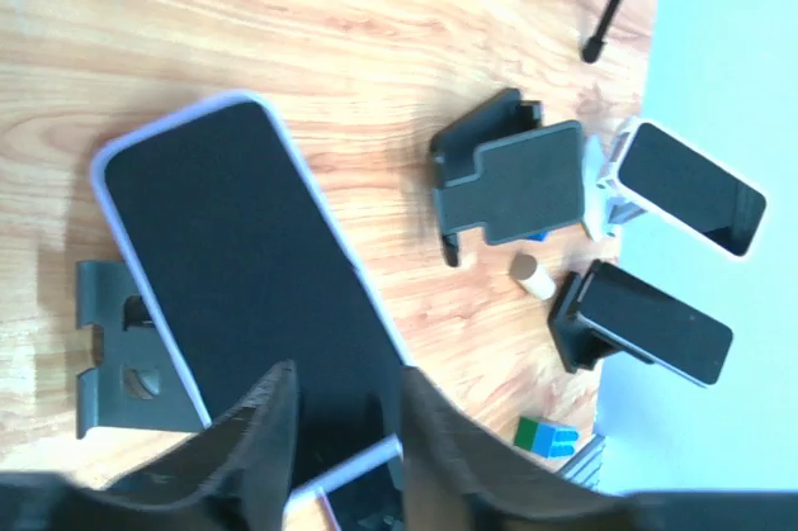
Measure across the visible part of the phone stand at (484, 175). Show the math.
Real size ≈ 9.5 cm
Edges: (432, 195), (581, 141)
Apparent size = sqrt((581 - 432)^2 + (195 - 141)^2) = 158 px
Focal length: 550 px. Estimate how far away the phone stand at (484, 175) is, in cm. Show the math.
Depth = focal length * real size / apparent size = 550 * 9.5 / 158 = 33.1 cm
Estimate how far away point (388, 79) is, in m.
0.323
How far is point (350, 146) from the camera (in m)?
0.312
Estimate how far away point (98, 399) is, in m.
0.216
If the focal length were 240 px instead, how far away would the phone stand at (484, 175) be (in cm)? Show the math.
Depth = focal length * real size / apparent size = 240 * 9.5 / 158 = 14.4 cm
